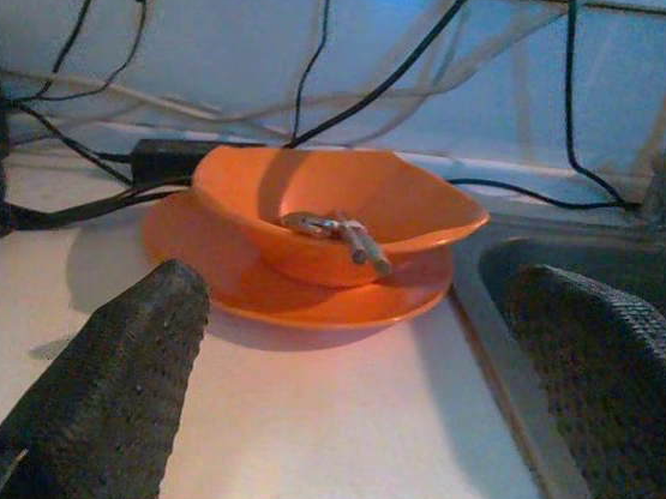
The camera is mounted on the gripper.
Tell me if the orange plate located at x=294, y=296 is beyond 9 in from the camera. -> yes
What's the distance from my viewpoint to point x=402, y=484? [inches] Digits only. -> 7.8
Could you estimate how far point x=329, y=0 is from the camera? [inches] Digits only. -> 17.2
